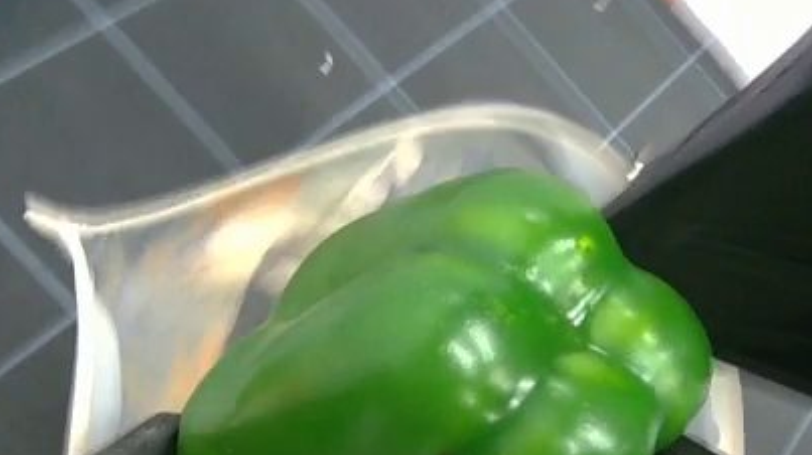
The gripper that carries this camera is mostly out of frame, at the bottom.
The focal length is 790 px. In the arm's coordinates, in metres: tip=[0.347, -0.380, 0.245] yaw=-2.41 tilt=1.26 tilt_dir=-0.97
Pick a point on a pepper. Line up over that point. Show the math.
Pepper: pixel (444, 415)
Going straight down, the gripper lands at: (413, 437)
Offset right in the picture ≈ -0.014 m (measured in the arm's xy plane; from this camera angle, the point appears right of the landing spot)
Offset up in the picture ≈ -0.009 m (measured in the arm's xy plane; from this camera angle, the point appears above the landing spot)
Picture right, in the arm's axes = (cos(yaw), sin(yaw)) = (cos(-2.41), sin(-2.41)) = (-0.744, -0.668)
Picture up, in the arm's axes = (-sin(yaw), cos(yaw)) = (0.668, -0.744)
Move = offset right × picture right + offset up × picture up = -0.014 × (-0.744, -0.668) + (-0.009) × (0.668, -0.744) = (0.004, 0.016) m
Goal = tip + move = (0.347, -0.380) + (0.004, 0.016) = (0.351, -0.364) m
Distance to move = √(0.004² + 0.016²) = 0.016 m
Lined up before moving (within 0.02 m)? 0.016 < 0.02, so yes
